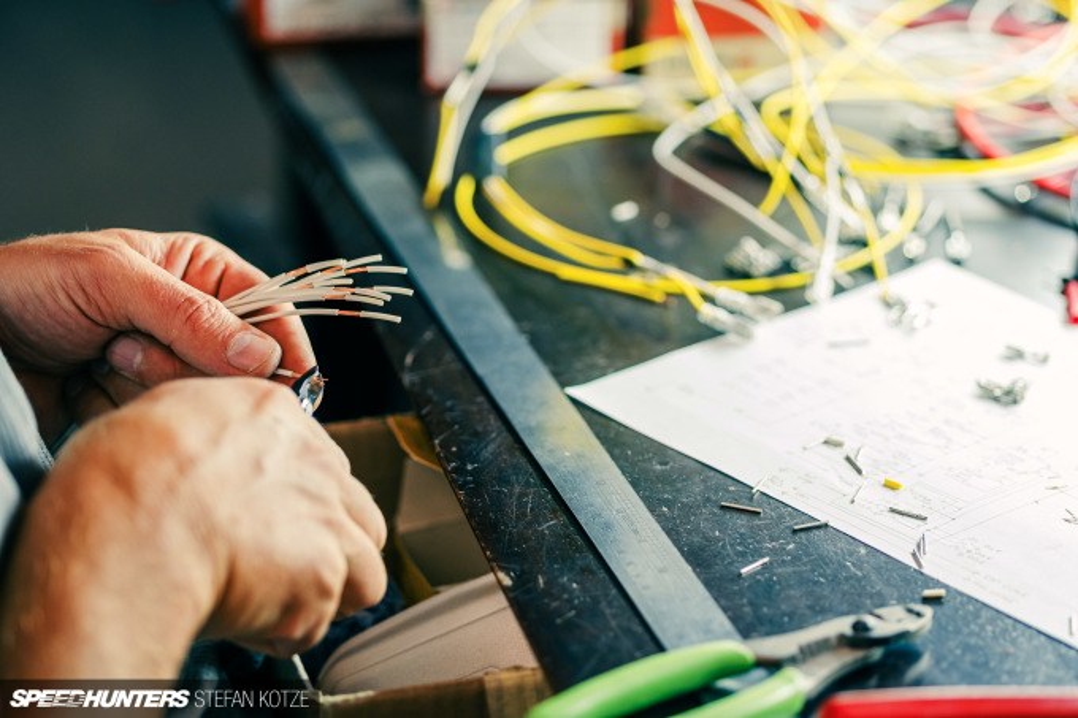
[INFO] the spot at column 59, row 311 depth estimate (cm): 77.8
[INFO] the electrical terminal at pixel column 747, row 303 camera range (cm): 91.8
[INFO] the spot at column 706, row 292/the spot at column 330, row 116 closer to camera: spot at column 706, row 292
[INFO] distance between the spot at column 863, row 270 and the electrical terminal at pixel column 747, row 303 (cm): 9.9
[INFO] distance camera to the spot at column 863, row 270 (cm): 97.1
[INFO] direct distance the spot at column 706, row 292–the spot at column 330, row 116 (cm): 41.4
